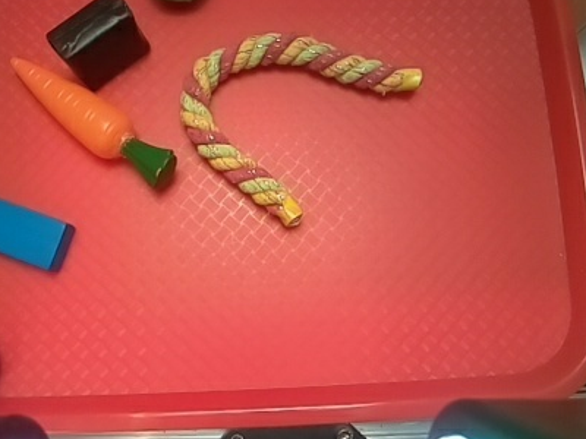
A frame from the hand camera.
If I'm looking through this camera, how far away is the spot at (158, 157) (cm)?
27.2

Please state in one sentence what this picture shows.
The picture shows a tray holding a curved, twisted multicoloured object, a toy-like carrot, a black block and a blue block.

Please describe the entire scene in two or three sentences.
A red tray with a textured surface and raised, rounded edges fills most of the view. A twisted, rope-like object in yellow, green and dark pink lies bent near the top, while an orange carrot with a green top, a black block and a partly visible blue block lie to the left. The lower right area of the tray is empty, and parts of what appears to be a gripper are visible along the bottom edge.

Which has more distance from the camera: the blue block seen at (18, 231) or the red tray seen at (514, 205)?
red tray

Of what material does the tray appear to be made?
Textured plastic.

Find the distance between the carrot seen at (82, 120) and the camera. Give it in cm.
27.3

